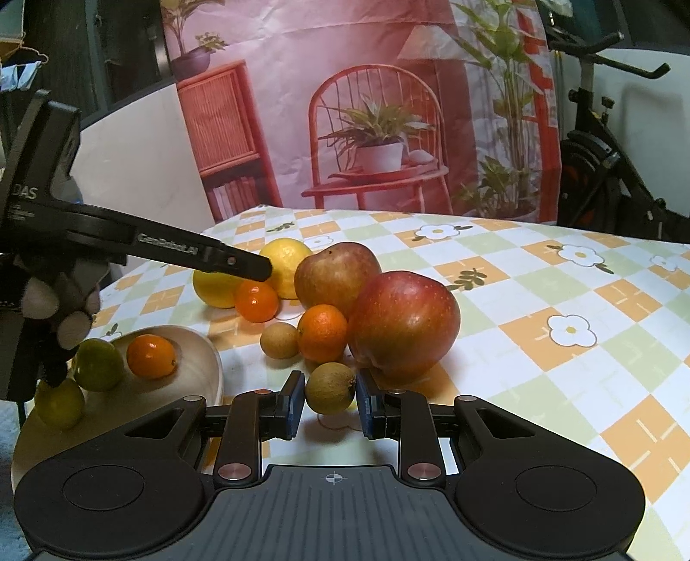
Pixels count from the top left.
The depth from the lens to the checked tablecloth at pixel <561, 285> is 0.230m.
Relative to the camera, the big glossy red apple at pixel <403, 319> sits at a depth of 0.160m.
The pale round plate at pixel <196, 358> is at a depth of 0.224m.
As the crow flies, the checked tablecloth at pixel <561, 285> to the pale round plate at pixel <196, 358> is 0.308m.
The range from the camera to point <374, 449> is 0.150m.
